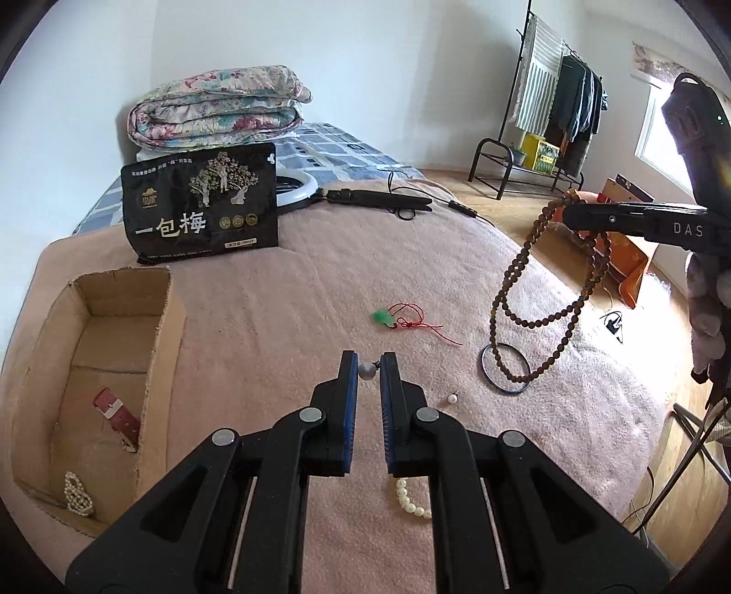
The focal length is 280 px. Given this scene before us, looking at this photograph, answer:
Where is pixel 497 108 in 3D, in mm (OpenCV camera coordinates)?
(1099, -1505, 1828)

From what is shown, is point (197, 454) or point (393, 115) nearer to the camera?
point (197, 454)

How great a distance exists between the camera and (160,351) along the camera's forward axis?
183mm

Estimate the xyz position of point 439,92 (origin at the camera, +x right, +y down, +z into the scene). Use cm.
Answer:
(51.6, -137.7, 159.9)

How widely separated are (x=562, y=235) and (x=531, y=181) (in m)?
1.209

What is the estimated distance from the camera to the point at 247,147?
0.319 metres

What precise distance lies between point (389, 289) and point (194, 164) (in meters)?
0.314

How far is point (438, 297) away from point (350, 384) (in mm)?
283

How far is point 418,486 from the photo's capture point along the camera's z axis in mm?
184

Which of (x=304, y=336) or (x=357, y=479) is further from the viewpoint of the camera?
(x=304, y=336)

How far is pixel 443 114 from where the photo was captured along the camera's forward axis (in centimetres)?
173.4

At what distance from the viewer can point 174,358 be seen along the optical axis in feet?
0.731

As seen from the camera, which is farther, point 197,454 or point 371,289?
point 371,289

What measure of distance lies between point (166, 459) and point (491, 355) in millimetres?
349

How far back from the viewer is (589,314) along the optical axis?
389 millimetres

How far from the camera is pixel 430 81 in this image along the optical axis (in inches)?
59.61

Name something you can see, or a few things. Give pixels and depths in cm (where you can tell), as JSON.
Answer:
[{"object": "necklace", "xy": [512, 277]}, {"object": "cream bead bracelet", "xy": [411, 501]}, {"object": "cardboard box", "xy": [87, 393]}, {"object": "red strap", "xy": [117, 414]}, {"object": "black snack bag", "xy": [201, 206], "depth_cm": 33.1}, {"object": "small grey pearl earring", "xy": [367, 370]}]

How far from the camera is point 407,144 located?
1.809 meters
